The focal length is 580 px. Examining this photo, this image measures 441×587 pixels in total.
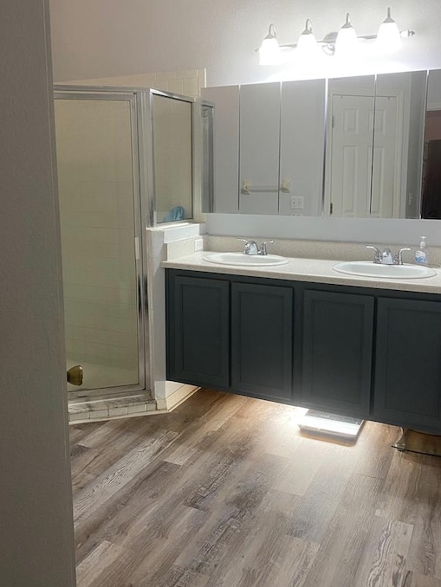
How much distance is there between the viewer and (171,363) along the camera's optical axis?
340 cm

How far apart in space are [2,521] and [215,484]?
5.61ft

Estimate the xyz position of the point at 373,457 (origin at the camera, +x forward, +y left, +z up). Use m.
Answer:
(2.87, -0.74, -0.79)

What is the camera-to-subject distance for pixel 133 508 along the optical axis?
7.94 ft

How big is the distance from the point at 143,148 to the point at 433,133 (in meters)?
1.55

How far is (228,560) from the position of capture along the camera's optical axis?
212 centimetres

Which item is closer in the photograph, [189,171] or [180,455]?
[180,455]

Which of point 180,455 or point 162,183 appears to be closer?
point 180,455

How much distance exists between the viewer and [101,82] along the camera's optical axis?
12.5ft

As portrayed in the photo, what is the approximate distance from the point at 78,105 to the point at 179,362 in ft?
5.21

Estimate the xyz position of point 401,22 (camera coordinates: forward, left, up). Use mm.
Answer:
(2954, -936, 1404)

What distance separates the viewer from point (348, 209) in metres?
3.21

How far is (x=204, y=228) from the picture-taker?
145 inches

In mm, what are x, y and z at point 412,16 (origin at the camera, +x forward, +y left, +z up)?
(2933, -987, 1421)

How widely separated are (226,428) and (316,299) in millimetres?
863

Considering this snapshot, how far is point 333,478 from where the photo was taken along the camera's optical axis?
268 centimetres

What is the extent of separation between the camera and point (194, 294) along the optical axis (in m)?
3.26

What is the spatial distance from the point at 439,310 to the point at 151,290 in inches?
60.4

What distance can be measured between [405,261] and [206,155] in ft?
4.44

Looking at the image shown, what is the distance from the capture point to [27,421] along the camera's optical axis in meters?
1.03
